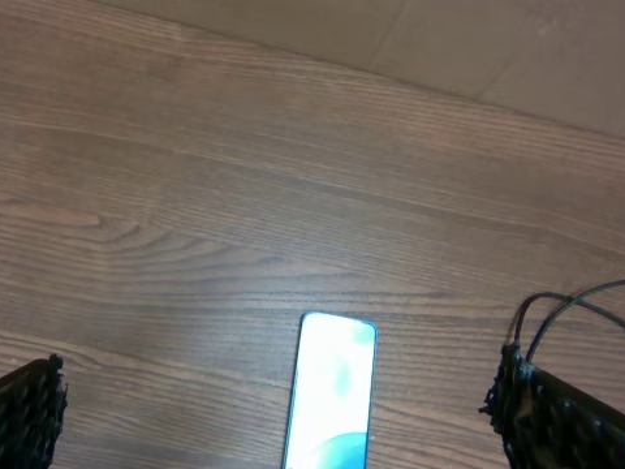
(1) how much left or right till im lined up with the phone near (326, 444)
Report lengths in inches. Digits only. Positive means right.
Solution: 2.2
(2) I need the approach-axis distance from the fingertips to the phone near (326, 444). Report lengths in inches. Digits only.
Solution: 7.5
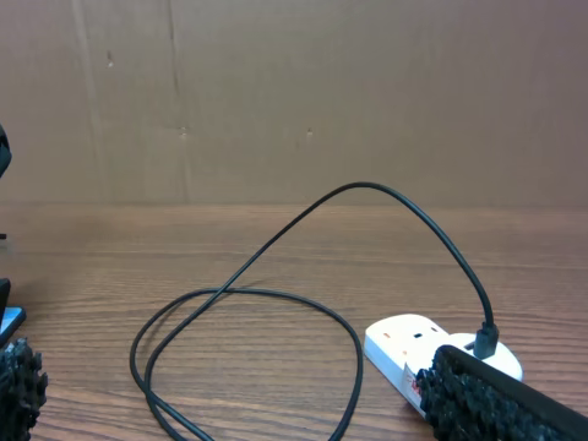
(3) how much left or right till im lined up with the black plug near (485, 342)
Report lengths in inches. Digits only. Positive means right.
Solution: 6.2
(4) I need the approach-axis distance from the fingertips to the black plug near (485, 342). Report lengths in inches. Digits only.
Solution: 4.9
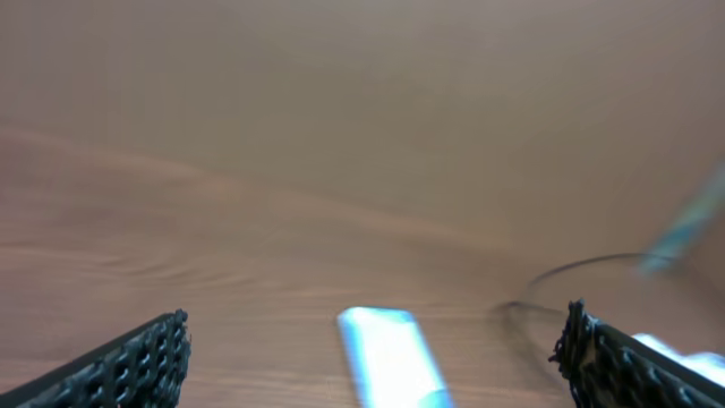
(5) how much left or right till im lined up with the phone near (397, 373)
Report lengths in inches. Digits only. Use signs: + is right.
Solution: 1.4
(6) I need the approach-axis distance from the fingertips to the phone near (397, 373). Report lengths in inches. Digits only.
Solution: 7.5
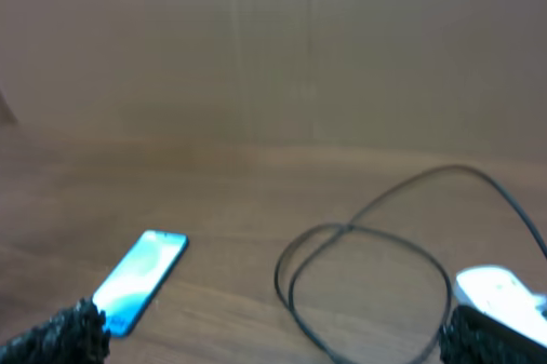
(7) how much left or right till im lined up with the phone near (123, 296)
Report lengths in inches. Digits only. Count right as positive.
Solution: -7.6
(8) I need the approach-axis distance from the fingertips to the phone near (123, 296). Report lengths in inches. Digits only.
Solution: 10.3
